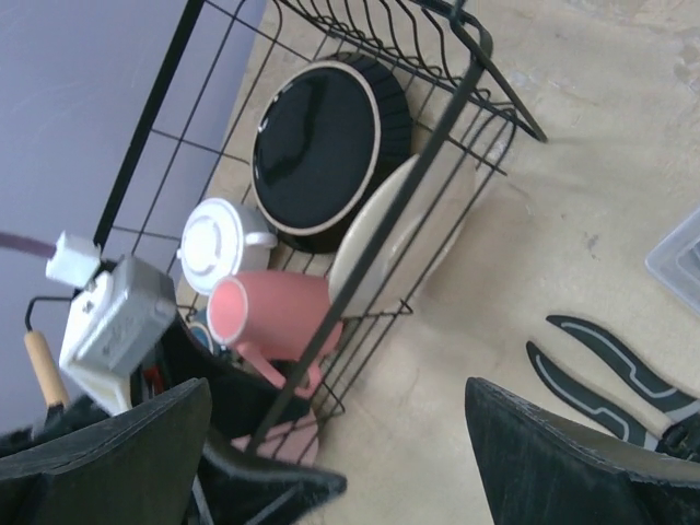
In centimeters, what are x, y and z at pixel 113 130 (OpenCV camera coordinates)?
(-28.3, -15.7, 55.9)

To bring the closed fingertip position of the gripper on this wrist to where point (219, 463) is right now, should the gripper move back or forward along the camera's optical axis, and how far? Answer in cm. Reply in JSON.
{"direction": "forward", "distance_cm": 7.0}

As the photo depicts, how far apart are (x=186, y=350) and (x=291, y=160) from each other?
249mm

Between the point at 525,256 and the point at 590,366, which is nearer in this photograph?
the point at 590,366

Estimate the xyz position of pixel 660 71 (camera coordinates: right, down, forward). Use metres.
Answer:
(0.214, -0.132, 0.330)

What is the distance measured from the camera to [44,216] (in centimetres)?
54.1

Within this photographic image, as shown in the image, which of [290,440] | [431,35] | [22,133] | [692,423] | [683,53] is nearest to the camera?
[692,423]

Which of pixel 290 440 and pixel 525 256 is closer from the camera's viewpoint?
pixel 525 256

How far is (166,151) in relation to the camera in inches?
23.63

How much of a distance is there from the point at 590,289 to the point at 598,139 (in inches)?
4.33

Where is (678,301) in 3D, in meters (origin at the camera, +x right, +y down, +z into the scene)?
(0.215, 0.026, 0.311)

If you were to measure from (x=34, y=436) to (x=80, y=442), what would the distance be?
0.585 feet

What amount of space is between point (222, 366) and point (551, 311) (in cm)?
24.1

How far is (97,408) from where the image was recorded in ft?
0.758

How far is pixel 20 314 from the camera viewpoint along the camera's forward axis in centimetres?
56.4

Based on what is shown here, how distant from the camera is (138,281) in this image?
0.648ft

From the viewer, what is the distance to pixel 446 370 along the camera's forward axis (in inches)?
15.92

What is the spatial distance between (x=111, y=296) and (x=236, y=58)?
20.22 inches

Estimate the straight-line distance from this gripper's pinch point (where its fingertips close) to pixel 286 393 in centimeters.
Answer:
15.5

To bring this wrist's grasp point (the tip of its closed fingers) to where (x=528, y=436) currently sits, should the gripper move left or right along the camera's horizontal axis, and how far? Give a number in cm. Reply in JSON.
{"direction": "right", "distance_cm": 4.2}

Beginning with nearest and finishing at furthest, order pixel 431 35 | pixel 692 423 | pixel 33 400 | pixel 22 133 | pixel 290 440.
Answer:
pixel 692 423
pixel 290 440
pixel 431 35
pixel 22 133
pixel 33 400

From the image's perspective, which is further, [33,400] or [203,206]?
[33,400]

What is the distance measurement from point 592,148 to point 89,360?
35.1 centimetres

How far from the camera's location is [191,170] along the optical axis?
0.633m

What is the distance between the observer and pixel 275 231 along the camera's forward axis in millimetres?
504

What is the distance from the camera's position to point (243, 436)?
0.318 meters

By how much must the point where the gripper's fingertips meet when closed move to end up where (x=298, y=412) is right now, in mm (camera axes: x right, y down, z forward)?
(-32, 70, 191)
